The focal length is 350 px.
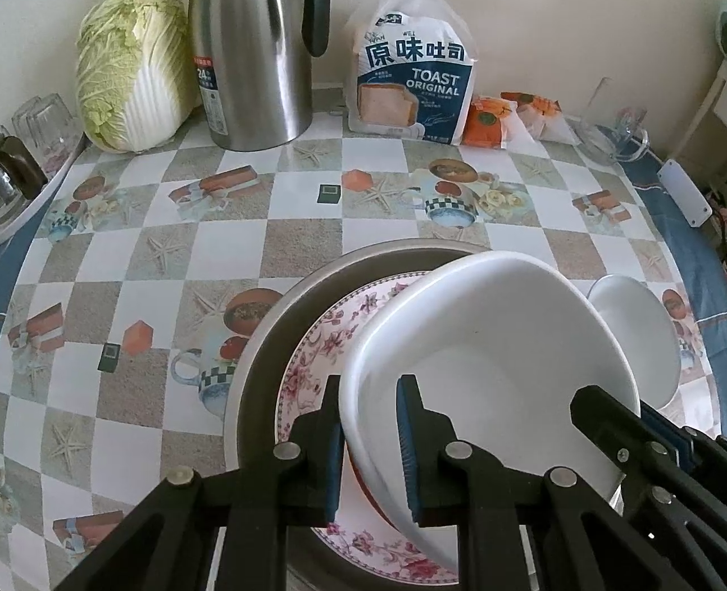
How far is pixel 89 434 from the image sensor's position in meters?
0.189

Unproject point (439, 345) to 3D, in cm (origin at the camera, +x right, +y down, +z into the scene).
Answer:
(3.6, 2.4, 15.7)

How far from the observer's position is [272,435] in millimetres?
159

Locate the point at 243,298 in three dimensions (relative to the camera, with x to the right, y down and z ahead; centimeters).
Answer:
(-9.3, 0.2, 25.6)

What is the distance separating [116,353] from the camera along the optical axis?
224 millimetres

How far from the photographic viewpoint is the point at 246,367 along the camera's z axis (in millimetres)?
174

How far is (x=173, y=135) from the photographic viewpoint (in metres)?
0.358

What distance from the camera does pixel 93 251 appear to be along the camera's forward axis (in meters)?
0.267

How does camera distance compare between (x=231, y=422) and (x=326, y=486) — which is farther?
(x=231, y=422)

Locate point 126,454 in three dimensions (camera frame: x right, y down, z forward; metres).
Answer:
(-0.173, 0.116, 0.188)

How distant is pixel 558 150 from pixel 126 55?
529 mm

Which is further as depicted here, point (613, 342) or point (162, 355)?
point (162, 355)

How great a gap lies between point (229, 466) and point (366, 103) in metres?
0.341

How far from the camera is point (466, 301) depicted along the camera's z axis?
135 mm

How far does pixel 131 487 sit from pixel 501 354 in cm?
25.8

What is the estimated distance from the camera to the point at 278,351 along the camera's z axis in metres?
0.181

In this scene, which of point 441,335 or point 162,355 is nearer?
point 441,335

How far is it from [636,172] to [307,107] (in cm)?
50.0

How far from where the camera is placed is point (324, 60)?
39.1 centimetres

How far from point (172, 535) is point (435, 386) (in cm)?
13.5

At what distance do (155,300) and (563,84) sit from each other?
0.616m

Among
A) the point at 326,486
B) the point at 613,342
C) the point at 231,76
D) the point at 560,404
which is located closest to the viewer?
the point at 326,486

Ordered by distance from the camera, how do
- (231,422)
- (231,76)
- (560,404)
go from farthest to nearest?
(231,76), (231,422), (560,404)
